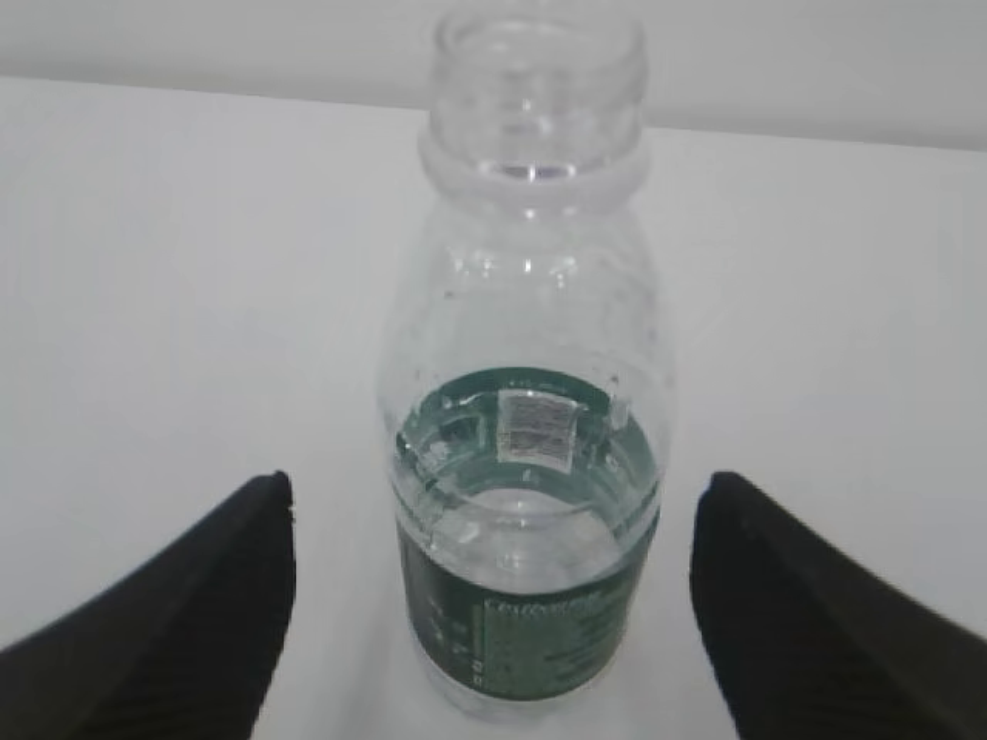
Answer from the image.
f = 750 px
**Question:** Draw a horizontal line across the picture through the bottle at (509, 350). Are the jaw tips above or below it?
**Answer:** below

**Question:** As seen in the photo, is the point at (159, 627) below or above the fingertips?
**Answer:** below

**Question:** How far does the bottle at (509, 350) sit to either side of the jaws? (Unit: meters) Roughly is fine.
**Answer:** 0.01 m right

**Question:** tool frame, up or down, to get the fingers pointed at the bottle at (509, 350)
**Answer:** down

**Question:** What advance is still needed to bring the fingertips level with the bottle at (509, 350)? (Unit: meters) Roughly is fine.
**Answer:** 0.17 m

